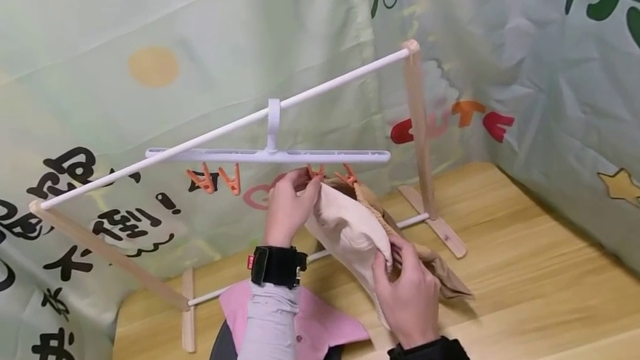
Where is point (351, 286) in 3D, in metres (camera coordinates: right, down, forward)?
(0.061, 0.239, 0.726)

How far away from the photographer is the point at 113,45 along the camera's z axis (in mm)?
388

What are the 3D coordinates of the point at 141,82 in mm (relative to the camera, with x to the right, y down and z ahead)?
(-249, -151, 437)

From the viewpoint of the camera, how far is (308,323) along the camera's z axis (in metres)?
0.632

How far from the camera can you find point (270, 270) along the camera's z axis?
17.16 inches

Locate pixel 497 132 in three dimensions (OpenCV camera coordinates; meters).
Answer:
(0.338, -0.105, 0.732)

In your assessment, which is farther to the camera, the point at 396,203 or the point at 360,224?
the point at 396,203

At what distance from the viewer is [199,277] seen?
0.845m

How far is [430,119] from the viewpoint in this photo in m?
0.732

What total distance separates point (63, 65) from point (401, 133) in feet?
2.016

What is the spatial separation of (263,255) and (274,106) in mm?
219

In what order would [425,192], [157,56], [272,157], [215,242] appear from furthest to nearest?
[215,242] > [425,192] > [272,157] > [157,56]

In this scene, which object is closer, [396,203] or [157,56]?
[157,56]

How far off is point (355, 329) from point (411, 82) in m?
0.464

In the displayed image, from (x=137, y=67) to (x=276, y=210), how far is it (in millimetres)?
290

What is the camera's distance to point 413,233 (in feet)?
2.520

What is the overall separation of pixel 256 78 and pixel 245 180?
0.250 metres

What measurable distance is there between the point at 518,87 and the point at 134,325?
970 mm

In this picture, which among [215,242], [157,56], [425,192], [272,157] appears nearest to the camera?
[157,56]

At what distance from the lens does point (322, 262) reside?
2.562ft

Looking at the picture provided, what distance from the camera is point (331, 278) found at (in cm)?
74.2

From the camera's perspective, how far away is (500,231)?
742mm

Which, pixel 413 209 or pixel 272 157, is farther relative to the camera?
pixel 413 209
